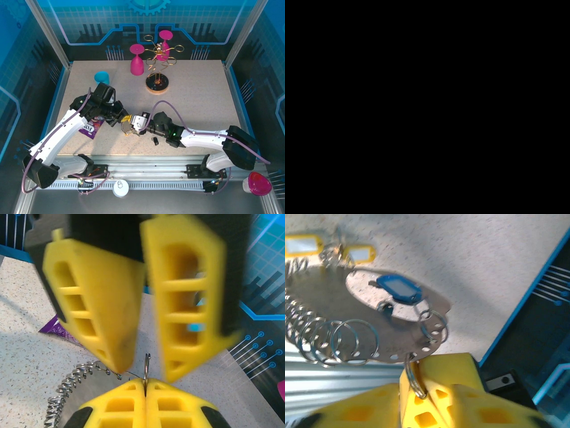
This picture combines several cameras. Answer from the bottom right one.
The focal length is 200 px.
Estimate, in the real 3D scene, the distance from the surface at (439, 418) to the surface at (472, 405). (in inches)
=> approximately 1.6 inches
Guess how far the surface at (499, 416) is from the lens. (in inches)
=> approximately 2.8 inches
what depth is the surface at (411, 361) at
(in inches)
=> approximately 4.0 inches
